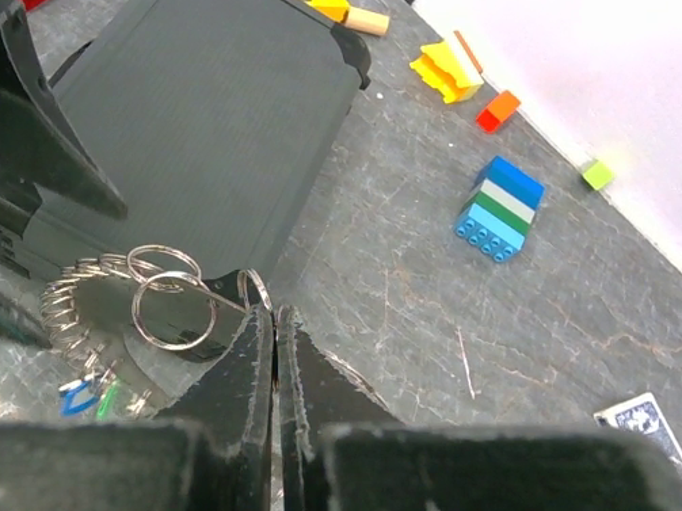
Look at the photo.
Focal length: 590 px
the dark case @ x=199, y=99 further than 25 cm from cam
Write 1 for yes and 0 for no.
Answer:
1
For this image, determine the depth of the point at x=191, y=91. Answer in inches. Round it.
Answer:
18 in
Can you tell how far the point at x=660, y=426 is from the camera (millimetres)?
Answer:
598 mm
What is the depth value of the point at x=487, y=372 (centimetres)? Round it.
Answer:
57 cm
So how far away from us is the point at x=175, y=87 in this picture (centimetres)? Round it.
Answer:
45 cm
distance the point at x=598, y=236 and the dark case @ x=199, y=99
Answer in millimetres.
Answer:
487 mm
